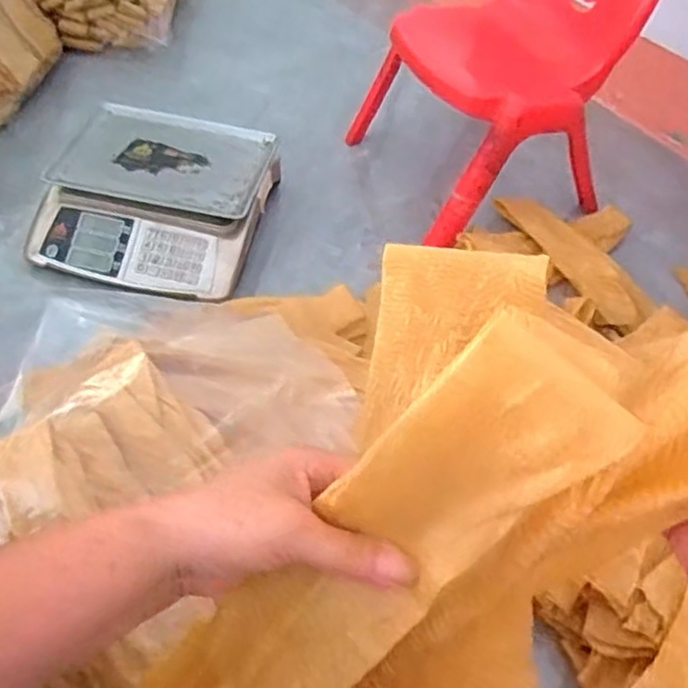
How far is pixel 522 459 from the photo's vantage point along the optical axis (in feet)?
0.950

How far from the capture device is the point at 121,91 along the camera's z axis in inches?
55.14

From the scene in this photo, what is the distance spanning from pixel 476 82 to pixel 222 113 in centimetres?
51.8

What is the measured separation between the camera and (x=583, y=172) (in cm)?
117.9

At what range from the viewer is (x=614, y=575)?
2.407 feet

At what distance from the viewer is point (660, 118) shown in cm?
146.7

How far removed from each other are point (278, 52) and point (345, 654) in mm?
1432

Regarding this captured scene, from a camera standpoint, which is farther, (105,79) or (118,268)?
(105,79)

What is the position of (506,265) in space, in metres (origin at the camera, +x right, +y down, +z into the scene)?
(0.086, -0.042, 0.353)

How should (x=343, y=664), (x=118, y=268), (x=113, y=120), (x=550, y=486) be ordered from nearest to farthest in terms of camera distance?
(x=550, y=486), (x=343, y=664), (x=118, y=268), (x=113, y=120)

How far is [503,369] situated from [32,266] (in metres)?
0.963

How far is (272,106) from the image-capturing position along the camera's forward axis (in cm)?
138.7

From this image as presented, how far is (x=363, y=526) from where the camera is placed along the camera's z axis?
343mm

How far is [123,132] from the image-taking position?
1.142m

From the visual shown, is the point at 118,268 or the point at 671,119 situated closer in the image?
the point at 118,268

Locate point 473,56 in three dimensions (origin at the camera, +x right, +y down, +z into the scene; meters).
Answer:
(0.254, -0.565, 1.279)

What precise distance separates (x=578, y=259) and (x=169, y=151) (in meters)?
0.722

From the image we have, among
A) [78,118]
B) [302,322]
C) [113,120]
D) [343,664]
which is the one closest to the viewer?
[343,664]

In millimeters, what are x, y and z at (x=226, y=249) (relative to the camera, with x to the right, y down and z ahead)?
(-188, -152, 1058)

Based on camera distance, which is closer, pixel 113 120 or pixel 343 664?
pixel 343 664

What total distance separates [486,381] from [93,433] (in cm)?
52.6

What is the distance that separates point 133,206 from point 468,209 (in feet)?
1.818

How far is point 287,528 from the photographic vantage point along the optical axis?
32.7 centimetres
